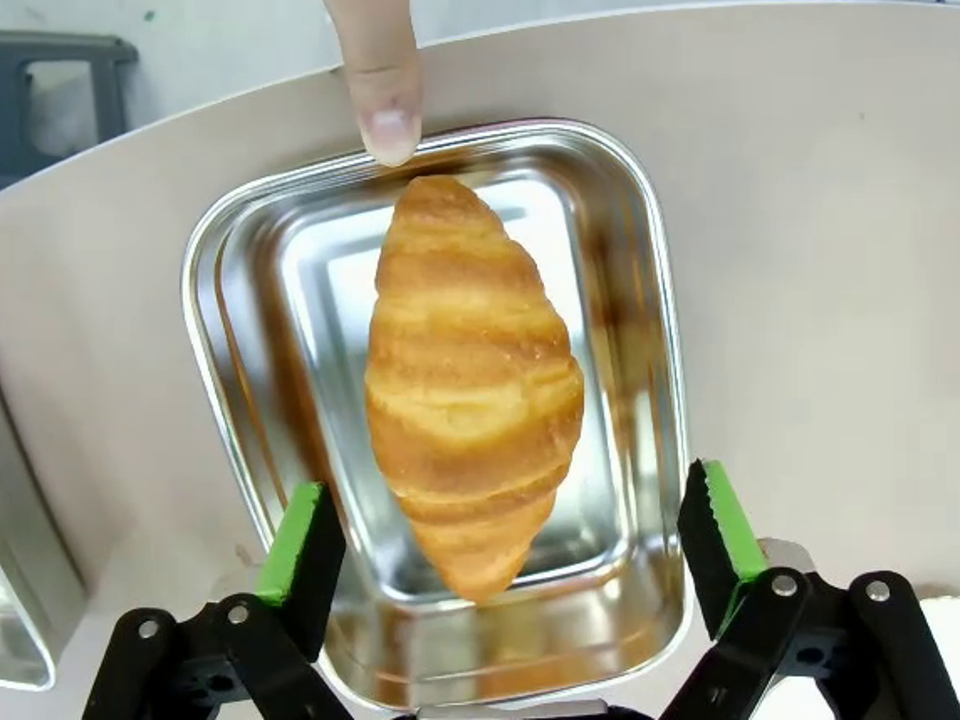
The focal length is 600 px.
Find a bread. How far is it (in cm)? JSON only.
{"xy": [472, 386], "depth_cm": 14.2}
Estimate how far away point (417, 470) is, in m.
0.147
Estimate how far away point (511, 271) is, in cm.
14.8
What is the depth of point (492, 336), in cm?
14.2
